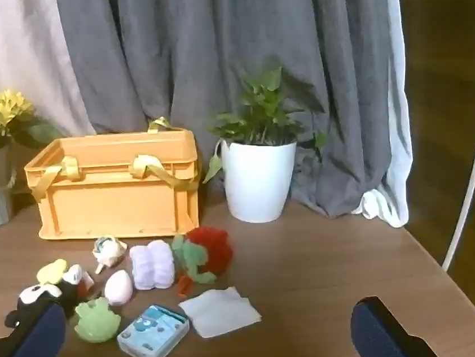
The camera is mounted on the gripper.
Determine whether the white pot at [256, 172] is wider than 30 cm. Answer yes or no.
no
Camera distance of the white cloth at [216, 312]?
42.5 cm
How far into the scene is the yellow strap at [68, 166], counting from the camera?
51.5 cm
